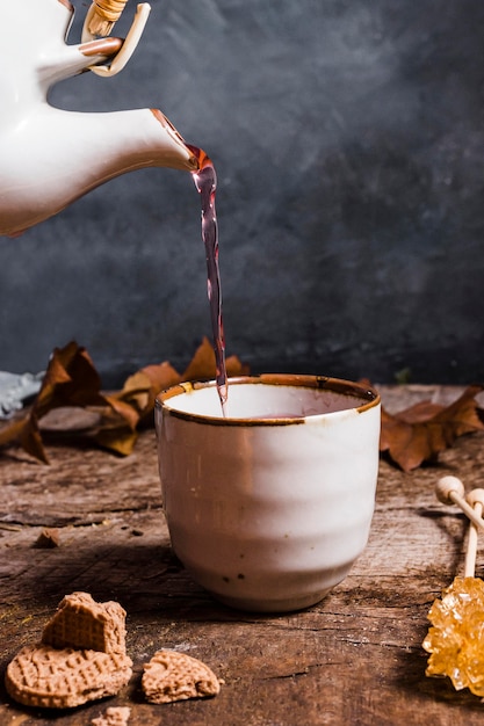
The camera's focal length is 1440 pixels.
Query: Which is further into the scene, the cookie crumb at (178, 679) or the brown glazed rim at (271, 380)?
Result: brown glazed rim
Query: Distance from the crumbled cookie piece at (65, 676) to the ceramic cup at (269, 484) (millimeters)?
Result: 97
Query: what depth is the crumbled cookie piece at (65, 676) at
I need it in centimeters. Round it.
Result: 48
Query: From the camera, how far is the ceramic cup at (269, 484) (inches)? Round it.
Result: 20
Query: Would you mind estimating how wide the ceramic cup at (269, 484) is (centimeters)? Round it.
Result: 8
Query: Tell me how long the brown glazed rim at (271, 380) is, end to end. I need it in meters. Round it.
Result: 0.09
